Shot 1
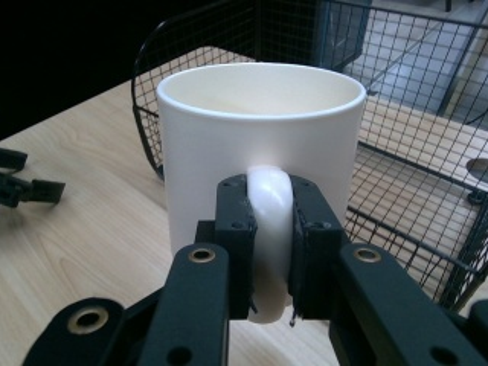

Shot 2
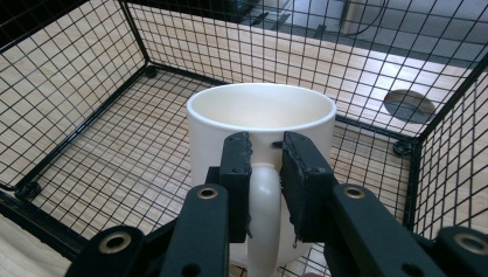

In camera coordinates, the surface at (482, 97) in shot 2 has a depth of 26.0 centimetres.
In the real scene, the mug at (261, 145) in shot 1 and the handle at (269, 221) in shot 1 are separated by 2.5 centimetres, point to point.
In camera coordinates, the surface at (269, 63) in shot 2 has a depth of 32.1 centimetres.
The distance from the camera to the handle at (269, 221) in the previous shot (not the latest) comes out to 8.2 centimetres.
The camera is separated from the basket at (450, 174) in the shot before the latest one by 38.2 centimetres.
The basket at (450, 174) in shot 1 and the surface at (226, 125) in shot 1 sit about 37.5 centimetres from each other.
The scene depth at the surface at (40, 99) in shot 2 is 31.0 centimetres.
